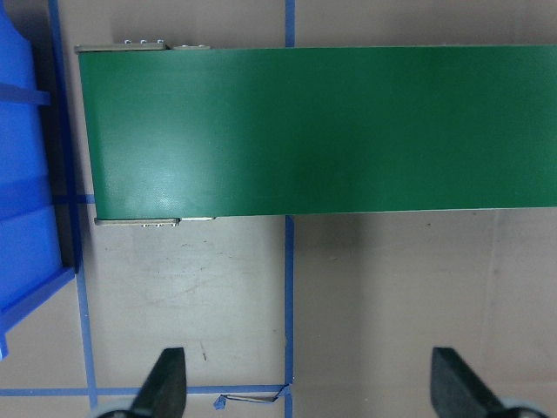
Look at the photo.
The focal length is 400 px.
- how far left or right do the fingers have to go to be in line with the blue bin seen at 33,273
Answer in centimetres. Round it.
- It comes to 26 centimetres left.
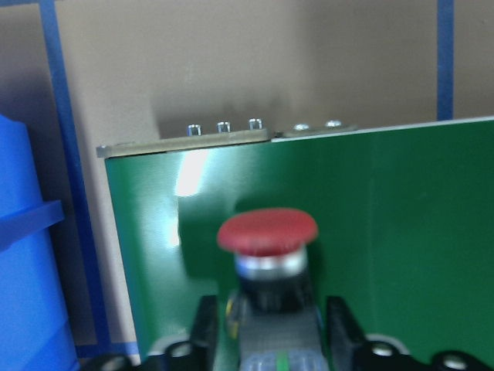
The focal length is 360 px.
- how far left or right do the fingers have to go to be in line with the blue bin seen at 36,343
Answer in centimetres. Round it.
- It comes to 14 centimetres left.
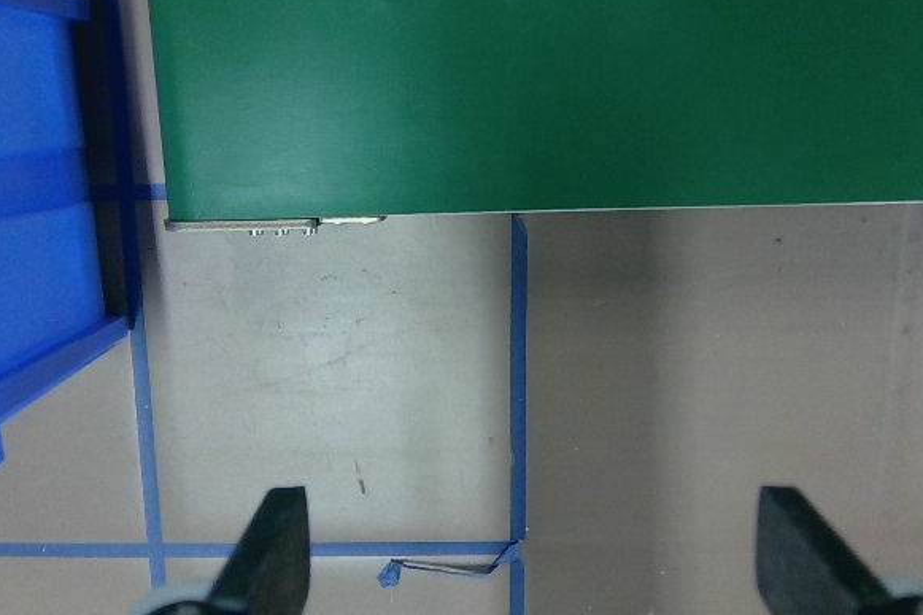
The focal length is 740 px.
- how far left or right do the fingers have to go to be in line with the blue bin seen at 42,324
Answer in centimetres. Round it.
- It comes to 25 centimetres left.
